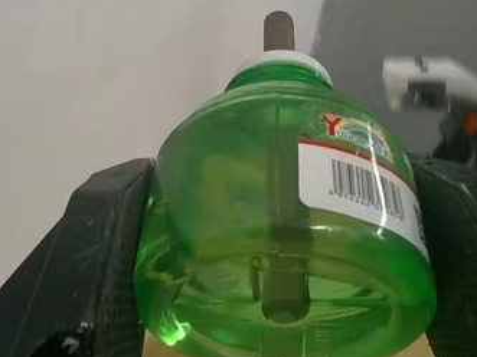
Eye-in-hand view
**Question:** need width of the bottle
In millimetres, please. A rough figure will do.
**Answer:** 48

